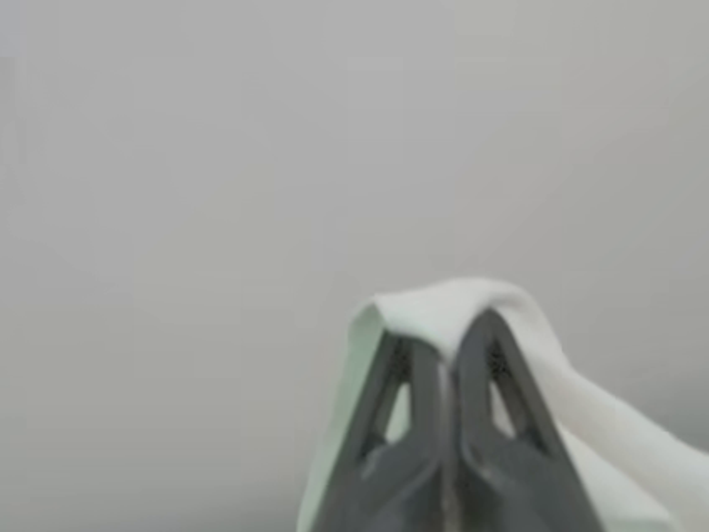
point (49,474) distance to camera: 23.9 inches
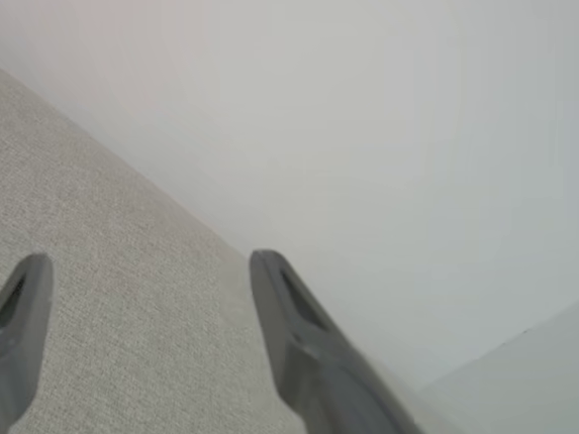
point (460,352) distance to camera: 36.1 inches
